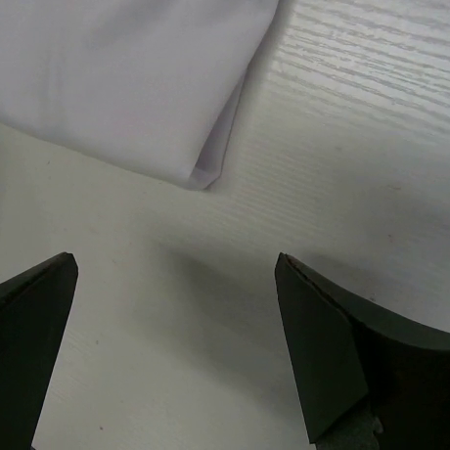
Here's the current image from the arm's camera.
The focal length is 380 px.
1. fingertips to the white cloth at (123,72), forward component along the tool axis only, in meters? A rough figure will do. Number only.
0.11
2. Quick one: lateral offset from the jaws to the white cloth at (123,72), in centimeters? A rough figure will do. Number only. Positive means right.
-3
